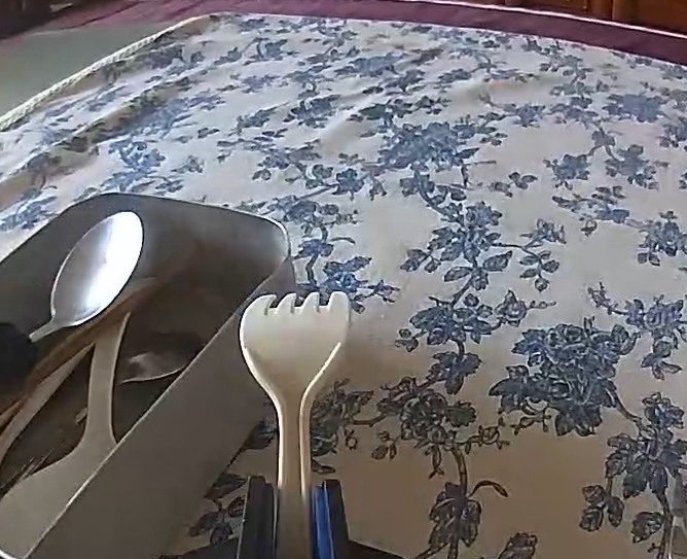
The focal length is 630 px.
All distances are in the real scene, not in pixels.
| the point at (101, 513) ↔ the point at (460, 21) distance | 1.078 m. |
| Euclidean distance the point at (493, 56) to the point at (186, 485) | 0.491 m. |
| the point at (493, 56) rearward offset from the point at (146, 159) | 0.121 m. |
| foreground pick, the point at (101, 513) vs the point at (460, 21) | The point at (101, 513). |
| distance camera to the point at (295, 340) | 0.146 m. |
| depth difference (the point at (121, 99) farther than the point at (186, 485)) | 0.356 m. |
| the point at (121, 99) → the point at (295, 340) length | 0.487 m. |
